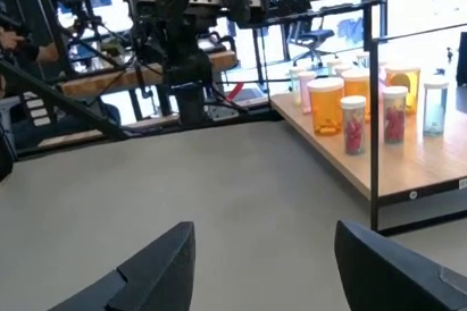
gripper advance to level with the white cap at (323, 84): 395 millimetres
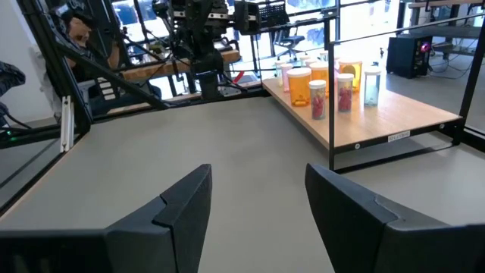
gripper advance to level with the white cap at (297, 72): 395 millimetres
